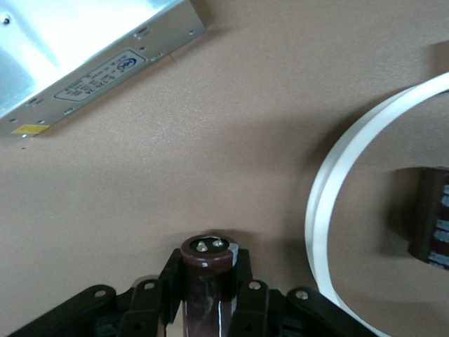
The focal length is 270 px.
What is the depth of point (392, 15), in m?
0.138
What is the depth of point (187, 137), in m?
0.160
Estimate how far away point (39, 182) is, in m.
0.177
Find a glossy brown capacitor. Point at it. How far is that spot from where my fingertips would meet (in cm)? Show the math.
Where the fingertips would meet: at (209, 274), depth ≈ 16.4 cm
Glossy brown capacitor: at (429, 243), depth ≈ 12.9 cm
Ahead = object depth - fingertip depth = 12.9 - 16.4 = -3.5 cm
Right of the fingertips ≈ 10.8 cm
Down from the fingertips ≈ -2.7 cm
Distance = √(ahead² + right² + down²) = √((-3.5)² + 10.8² + (-2.7)²) = 11.7 cm
